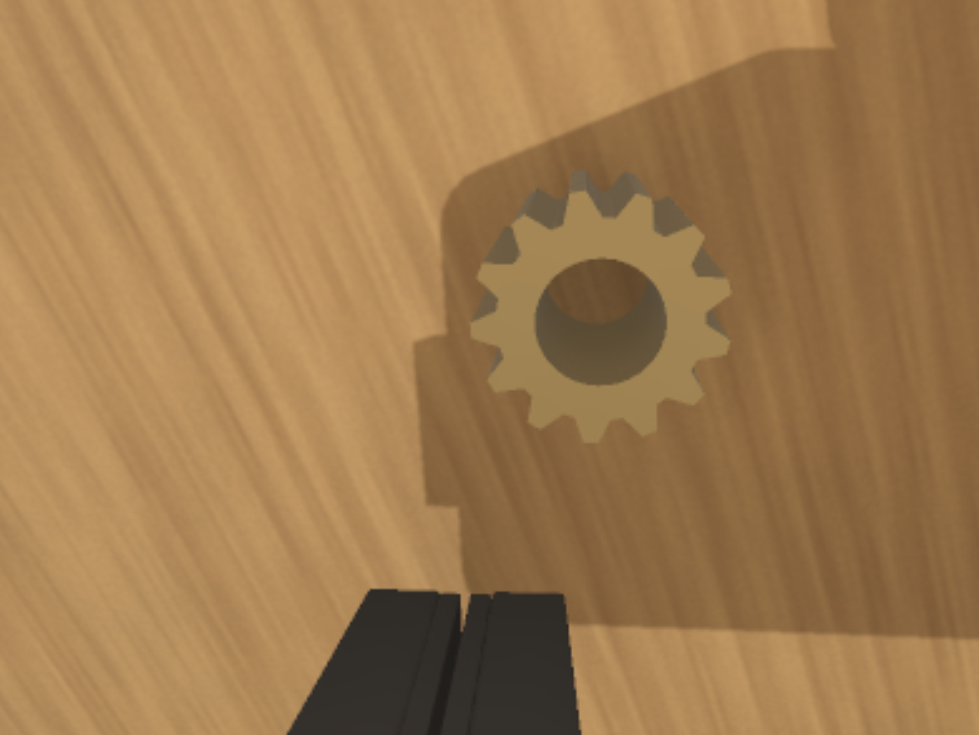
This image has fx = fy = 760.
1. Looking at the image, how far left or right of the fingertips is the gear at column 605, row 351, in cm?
right 1.4
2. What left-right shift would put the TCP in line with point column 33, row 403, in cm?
left 5.5
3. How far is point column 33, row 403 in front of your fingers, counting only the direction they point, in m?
0.018
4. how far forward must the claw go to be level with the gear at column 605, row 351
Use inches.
0.2
